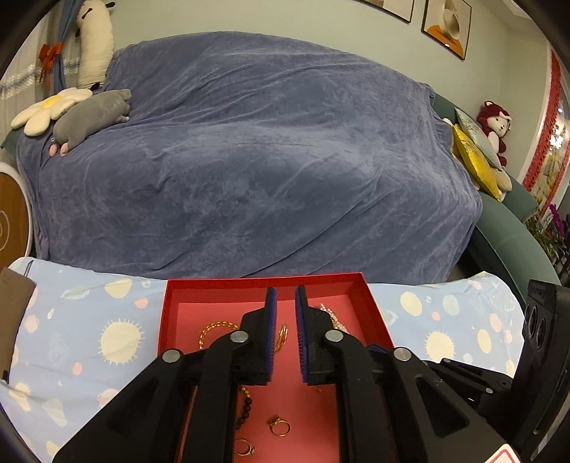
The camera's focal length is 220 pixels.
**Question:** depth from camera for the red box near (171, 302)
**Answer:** ~21.8 cm

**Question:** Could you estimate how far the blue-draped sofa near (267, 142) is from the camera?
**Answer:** ~67.0 cm

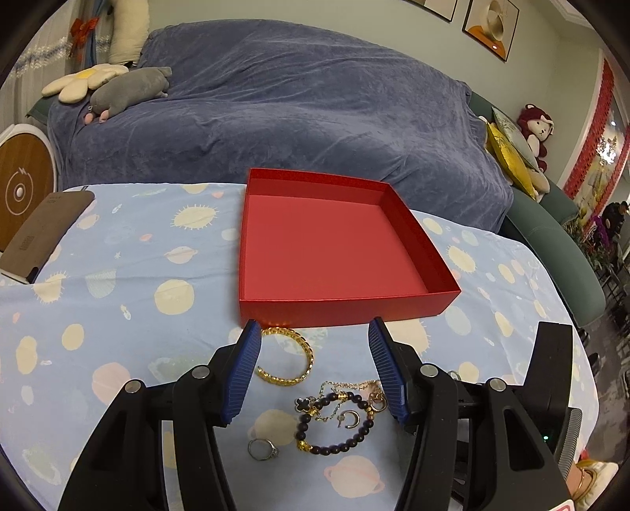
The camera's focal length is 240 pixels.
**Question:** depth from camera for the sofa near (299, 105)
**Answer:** ~88.6 cm

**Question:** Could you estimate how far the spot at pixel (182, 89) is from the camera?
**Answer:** ~84.5 cm

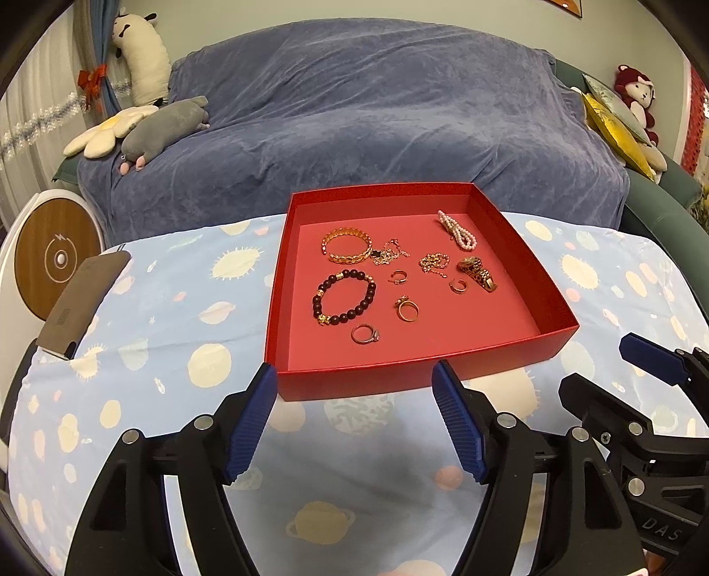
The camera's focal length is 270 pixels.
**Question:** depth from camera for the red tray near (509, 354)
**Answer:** ~17.5 cm

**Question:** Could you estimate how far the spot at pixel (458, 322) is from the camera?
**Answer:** ~23.8 cm

